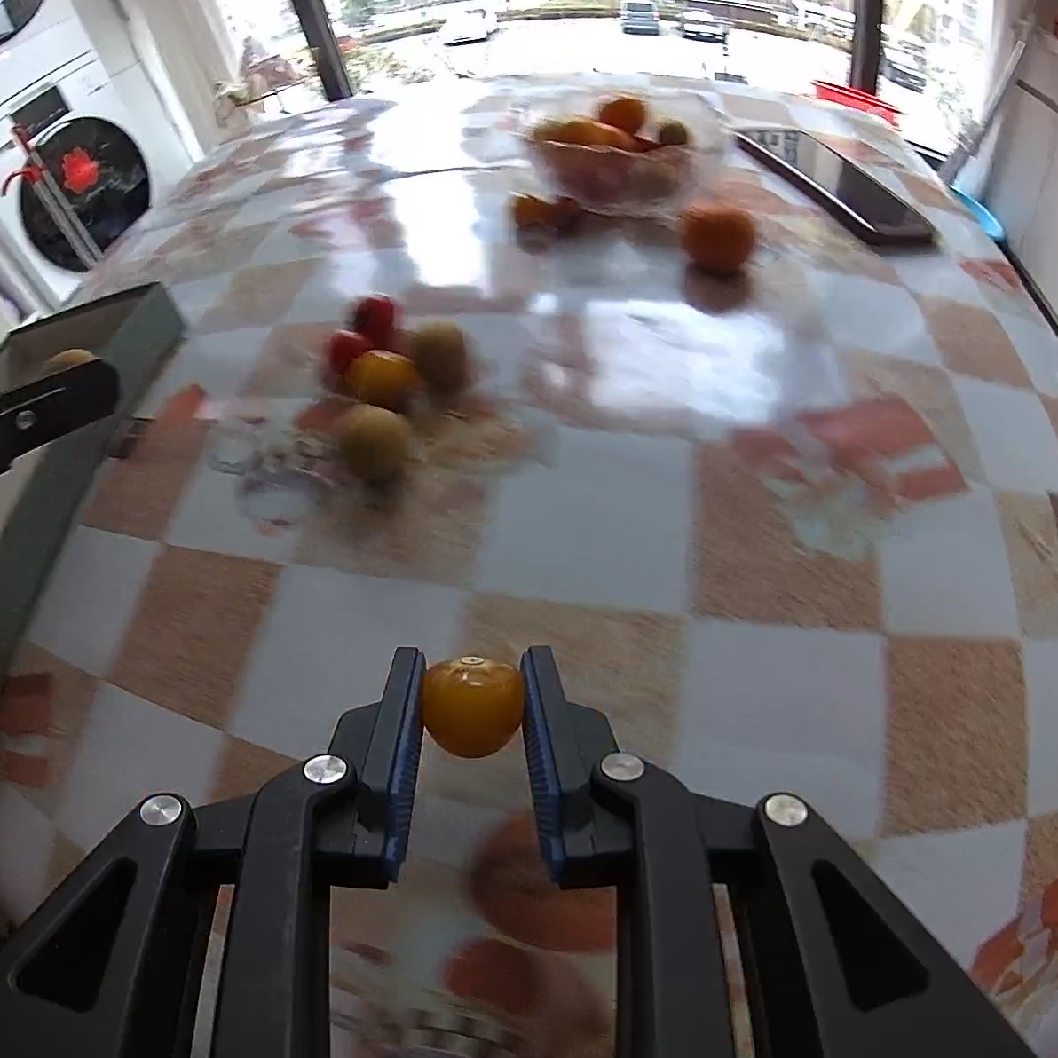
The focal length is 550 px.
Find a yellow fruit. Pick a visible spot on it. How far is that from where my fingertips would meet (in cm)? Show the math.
Where the fingertips would meet: at (474, 680), depth ≈ 12.9 cm
Yellow fruit: at (372, 438), depth ≈ 17.6 cm
Ahead = object depth - fingertip depth = 17.6 - 12.9 = 4.7 cm
Right of the fingertips ≈ -3.3 cm
Down from the fingertips ≈ -6.7 cm
Straight-line distance = √(ahead² + right² + down²) = √(4.7² + (-3.3)² + (-6.7)²) = 8.8 cm
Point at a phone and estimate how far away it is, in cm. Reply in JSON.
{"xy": [805, 161], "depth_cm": 26.0}
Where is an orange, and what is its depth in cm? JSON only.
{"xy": [470, 693], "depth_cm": 10.4}
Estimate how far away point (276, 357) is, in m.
0.24
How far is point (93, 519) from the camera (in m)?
0.22
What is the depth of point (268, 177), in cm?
39.5
